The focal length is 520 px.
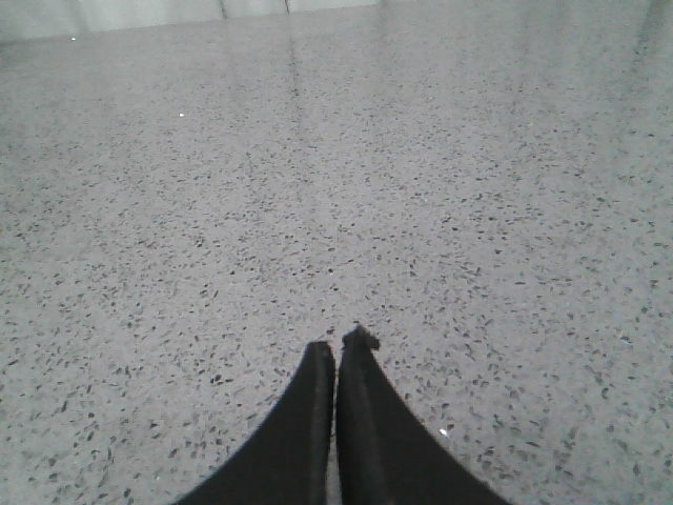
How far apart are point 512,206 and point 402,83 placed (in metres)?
0.171

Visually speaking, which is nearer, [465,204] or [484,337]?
[484,337]

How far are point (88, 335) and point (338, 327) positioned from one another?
0.095m

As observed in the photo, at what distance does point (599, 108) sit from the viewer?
0.306 m

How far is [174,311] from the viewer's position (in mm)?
203

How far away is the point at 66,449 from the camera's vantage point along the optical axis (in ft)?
0.521

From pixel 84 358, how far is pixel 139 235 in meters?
0.076

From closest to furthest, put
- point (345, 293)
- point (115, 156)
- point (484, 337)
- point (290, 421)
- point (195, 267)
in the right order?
point (290, 421)
point (484, 337)
point (345, 293)
point (195, 267)
point (115, 156)

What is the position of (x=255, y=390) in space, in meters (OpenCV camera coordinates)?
(-0.027, 0.052, 0.168)

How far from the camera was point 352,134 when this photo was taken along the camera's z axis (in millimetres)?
315

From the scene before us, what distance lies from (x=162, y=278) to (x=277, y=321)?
0.061 meters

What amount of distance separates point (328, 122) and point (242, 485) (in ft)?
0.946

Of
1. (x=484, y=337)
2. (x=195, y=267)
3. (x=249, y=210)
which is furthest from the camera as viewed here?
(x=249, y=210)

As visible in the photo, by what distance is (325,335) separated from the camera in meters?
0.185

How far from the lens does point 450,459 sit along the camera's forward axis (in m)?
0.072

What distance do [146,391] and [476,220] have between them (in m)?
0.149

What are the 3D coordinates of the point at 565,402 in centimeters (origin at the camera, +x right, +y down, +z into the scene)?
(6.7, 5.0, 15.3)

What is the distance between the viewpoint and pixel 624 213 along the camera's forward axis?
0.732ft

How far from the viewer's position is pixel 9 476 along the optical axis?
0.153 m

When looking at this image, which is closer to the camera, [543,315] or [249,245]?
[543,315]

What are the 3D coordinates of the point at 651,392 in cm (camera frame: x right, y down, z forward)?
(9.1, 4.7, 15.2)

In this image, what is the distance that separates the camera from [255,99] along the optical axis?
0.381 metres

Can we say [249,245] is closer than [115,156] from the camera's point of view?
Yes
